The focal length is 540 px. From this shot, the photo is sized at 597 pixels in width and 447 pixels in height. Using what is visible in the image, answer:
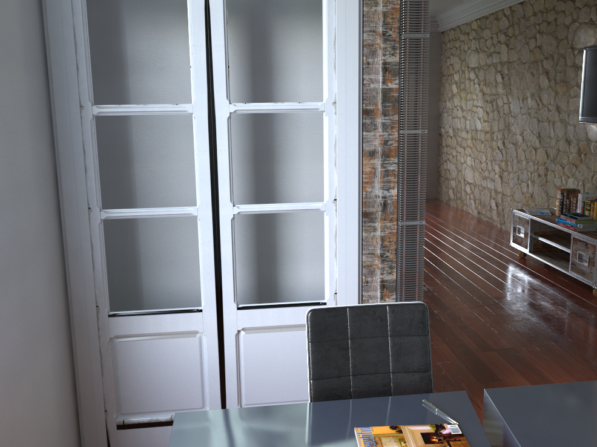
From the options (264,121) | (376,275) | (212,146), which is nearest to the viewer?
(212,146)

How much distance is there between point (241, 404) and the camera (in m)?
2.51

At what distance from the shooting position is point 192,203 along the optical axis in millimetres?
2624

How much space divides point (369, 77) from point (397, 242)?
732 mm

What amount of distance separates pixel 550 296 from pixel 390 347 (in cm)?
320

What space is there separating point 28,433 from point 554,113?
18.3 ft

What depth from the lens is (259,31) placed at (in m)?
2.48

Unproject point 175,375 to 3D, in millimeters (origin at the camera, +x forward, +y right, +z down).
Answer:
(2435, -550, 676)

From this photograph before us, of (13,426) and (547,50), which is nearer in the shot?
(13,426)

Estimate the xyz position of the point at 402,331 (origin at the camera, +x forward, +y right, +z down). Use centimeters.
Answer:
(187, 36, 37)

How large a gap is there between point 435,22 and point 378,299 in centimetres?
732

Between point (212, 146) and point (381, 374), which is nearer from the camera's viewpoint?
point (381, 374)

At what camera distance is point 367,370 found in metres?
1.86

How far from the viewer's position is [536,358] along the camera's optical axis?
11.3ft

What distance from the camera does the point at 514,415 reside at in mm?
1662

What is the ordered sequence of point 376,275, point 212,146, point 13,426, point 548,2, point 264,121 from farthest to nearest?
1. point 548,2
2. point 264,121
3. point 376,275
4. point 212,146
5. point 13,426

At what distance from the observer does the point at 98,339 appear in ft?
7.70

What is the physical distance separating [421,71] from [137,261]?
1.60 metres

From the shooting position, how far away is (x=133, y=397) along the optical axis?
7.98ft

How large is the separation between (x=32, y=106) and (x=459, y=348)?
114 inches

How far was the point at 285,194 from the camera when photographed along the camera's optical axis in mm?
2663

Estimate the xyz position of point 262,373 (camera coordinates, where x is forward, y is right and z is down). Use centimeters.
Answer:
(248, -16, 68)
